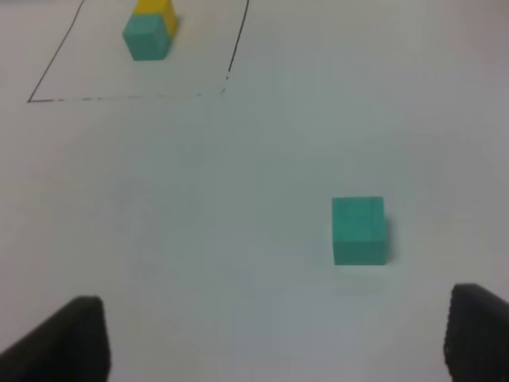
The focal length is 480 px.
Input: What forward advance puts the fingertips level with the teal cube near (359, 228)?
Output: 8.9 inches
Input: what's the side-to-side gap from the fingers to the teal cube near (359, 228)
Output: 3.3 inches to the right
